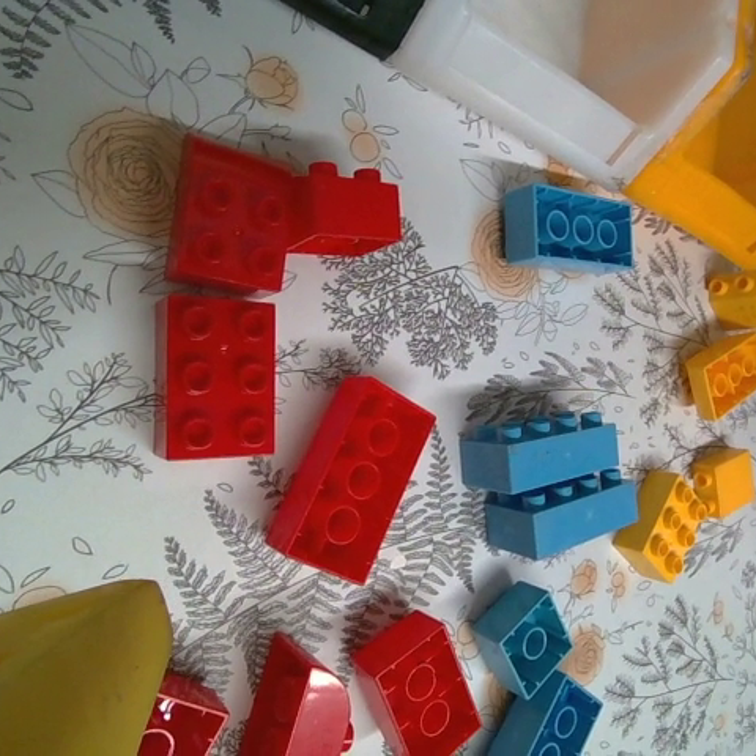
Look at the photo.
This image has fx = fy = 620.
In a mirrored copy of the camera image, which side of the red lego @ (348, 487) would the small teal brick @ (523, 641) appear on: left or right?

left

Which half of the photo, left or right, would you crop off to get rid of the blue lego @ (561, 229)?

right

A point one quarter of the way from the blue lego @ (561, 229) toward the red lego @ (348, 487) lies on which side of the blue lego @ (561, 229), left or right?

left

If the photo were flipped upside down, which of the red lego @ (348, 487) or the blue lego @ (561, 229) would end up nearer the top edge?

the red lego

